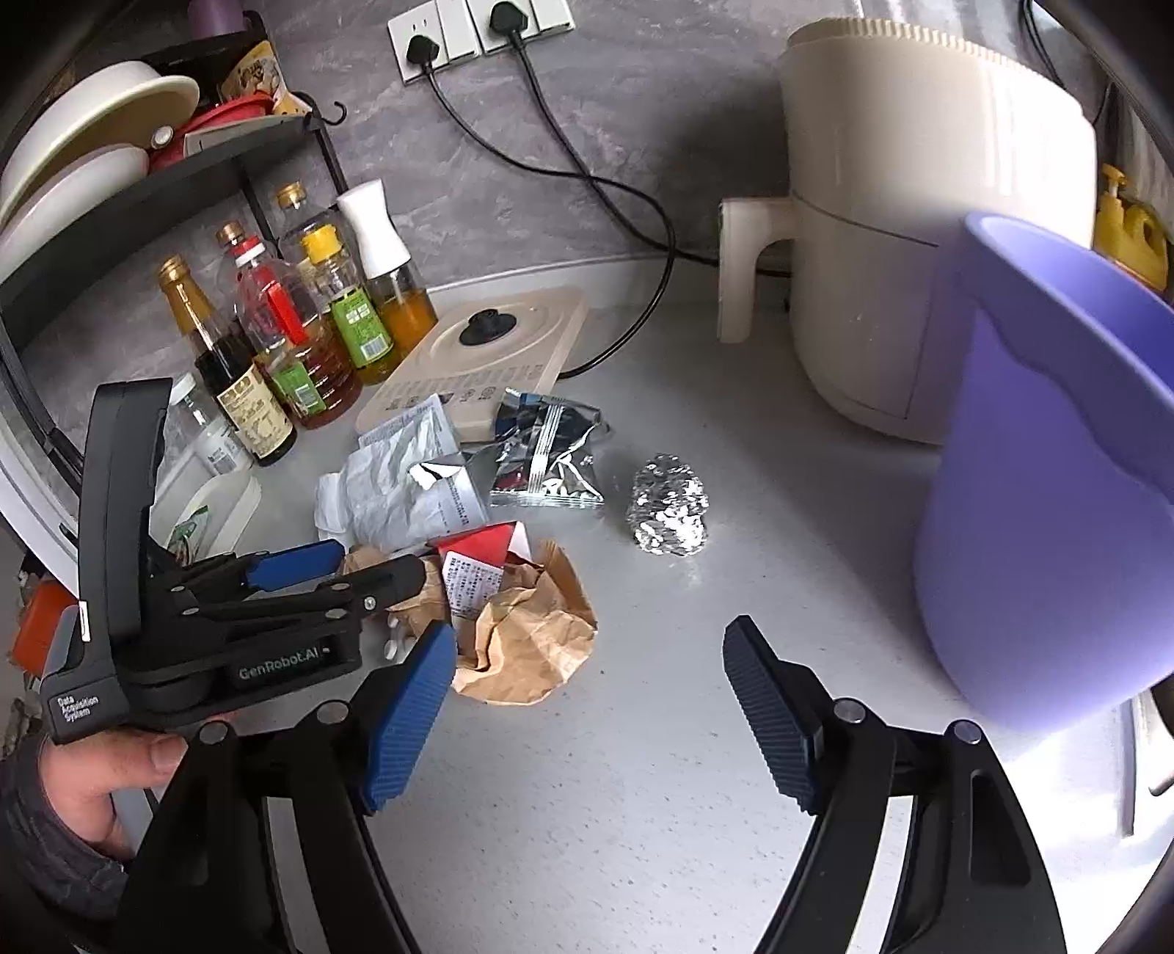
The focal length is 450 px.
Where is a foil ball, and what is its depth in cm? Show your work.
Location: (669, 513)
Edge pixels: (663, 554), (674, 456)
Apparent span = sqrt((674 - 663)**2 + (554 - 456)**2) = 99 px
True span ~ 4.8 cm
Depth = focal length * true span / apparent span = 450 * 4.8 / 99 = 21.8 cm
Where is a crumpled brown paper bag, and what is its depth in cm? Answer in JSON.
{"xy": [529, 632], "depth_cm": 17.4}
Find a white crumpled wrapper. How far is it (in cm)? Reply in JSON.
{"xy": [389, 483], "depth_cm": 25.3}
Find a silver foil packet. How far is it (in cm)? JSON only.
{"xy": [547, 456], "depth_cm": 24.9}
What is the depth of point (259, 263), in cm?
29.8
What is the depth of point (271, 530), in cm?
31.8
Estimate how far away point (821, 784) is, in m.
0.056
